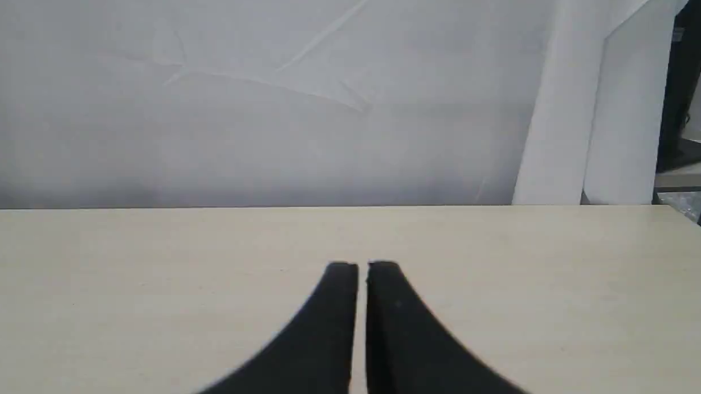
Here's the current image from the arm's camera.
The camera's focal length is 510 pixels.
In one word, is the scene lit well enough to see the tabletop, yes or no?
Yes
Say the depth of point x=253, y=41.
Roughly 25.1 inches.
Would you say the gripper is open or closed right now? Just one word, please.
Closed
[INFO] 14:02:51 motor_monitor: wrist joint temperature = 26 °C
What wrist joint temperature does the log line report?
26 °C
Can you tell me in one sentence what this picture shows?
Two dark gripper fingers reach over a bare, pale wooden-looking tabletop with a creased grey-white sheet hanging behind it.
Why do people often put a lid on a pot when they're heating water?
The lid traps heat and steam, so the water boils faster.
